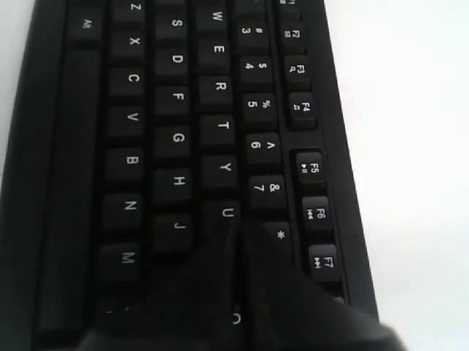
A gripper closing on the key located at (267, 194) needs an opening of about 14 millimetres.
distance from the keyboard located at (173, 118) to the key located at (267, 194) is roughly 51 millimetres
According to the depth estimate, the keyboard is 153 millimetres from the camera.
